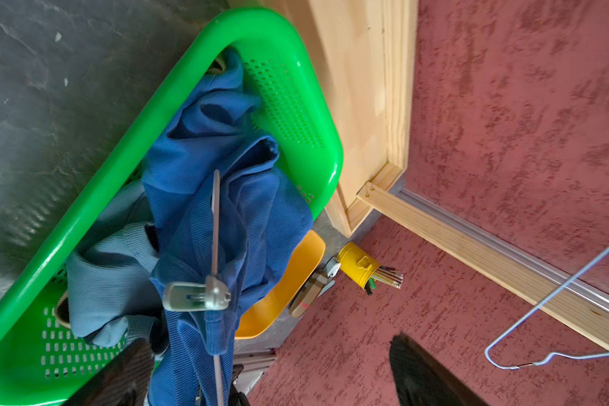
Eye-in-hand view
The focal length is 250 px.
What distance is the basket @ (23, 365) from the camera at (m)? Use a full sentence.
The depth of the basket is 0.215 meters.
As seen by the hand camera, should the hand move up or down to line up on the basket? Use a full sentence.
For pointing at the basket, the required shift in the wrist image is down.
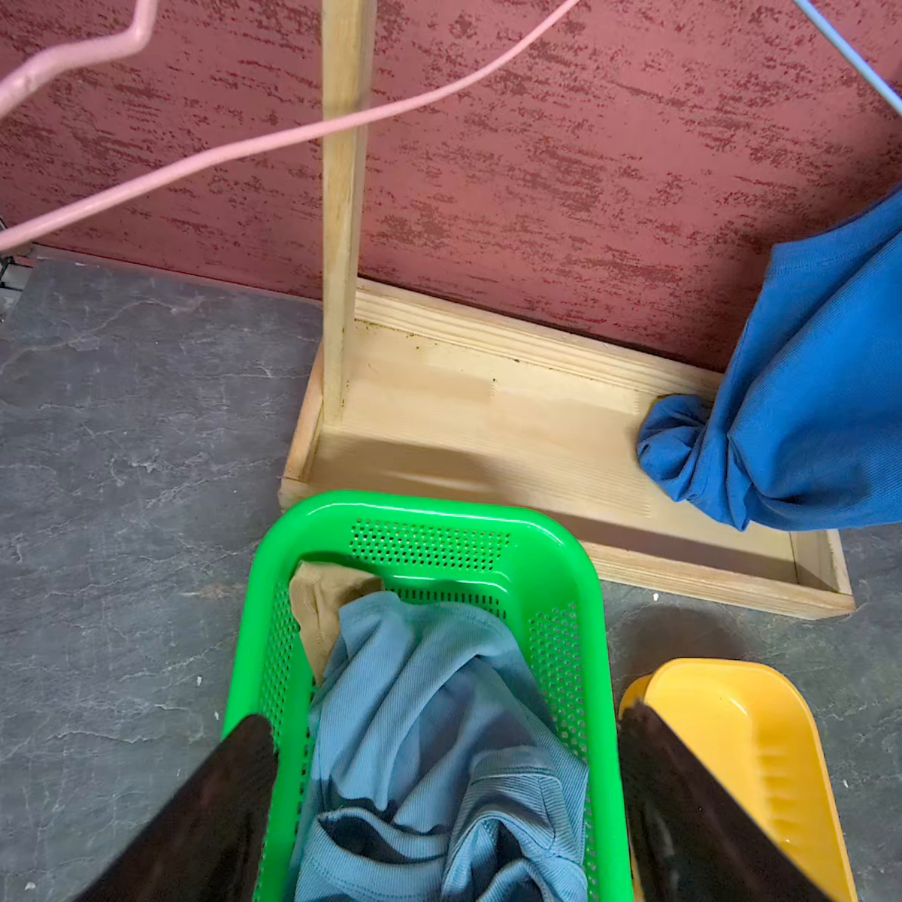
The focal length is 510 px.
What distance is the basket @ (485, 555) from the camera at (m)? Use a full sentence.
The depth of the basket @ (485, 555) is 0.453 meters.
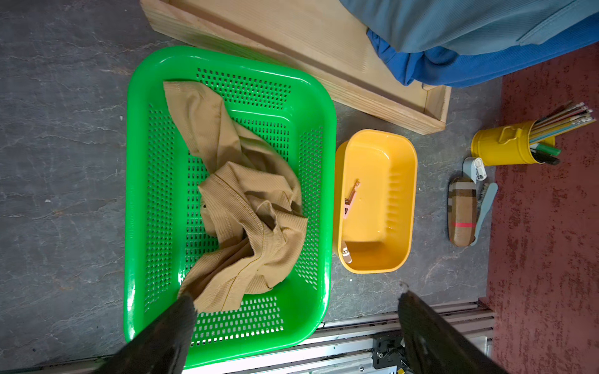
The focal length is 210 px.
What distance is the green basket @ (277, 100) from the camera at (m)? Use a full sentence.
The depth of the green basket is 0.349 meters.
